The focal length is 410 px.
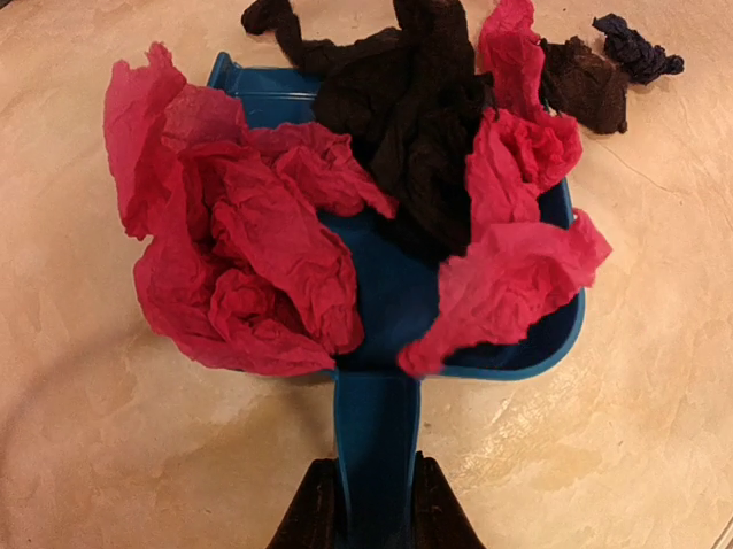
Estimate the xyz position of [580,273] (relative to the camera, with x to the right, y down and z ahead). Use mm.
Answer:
(47, 0, 81)

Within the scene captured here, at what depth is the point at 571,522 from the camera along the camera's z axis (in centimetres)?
11.2

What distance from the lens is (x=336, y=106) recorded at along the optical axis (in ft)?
0.362

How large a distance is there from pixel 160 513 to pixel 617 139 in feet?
0.749

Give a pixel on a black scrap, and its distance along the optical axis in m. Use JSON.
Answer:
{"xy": [587, 82], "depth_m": 0.140}

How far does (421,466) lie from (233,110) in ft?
0.341

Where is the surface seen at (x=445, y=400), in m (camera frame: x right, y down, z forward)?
(0.024, 0.038, 0.118)

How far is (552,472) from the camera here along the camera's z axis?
0.115 meters

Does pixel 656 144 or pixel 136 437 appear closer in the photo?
pixel 136 437

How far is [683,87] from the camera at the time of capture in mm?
174

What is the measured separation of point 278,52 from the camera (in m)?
0.141

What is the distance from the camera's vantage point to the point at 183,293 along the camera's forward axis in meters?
0.087

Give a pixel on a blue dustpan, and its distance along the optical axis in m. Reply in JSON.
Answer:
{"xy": [395, 298], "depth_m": 0.116}

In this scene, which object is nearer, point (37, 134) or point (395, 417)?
point (395, 417)

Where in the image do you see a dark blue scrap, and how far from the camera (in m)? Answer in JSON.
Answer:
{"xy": [637, 48], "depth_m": 0.150}

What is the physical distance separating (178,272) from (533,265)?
79mm

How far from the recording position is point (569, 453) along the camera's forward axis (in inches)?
4.62

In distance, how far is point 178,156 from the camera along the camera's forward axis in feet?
0.290

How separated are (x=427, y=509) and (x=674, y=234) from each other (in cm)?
16.0
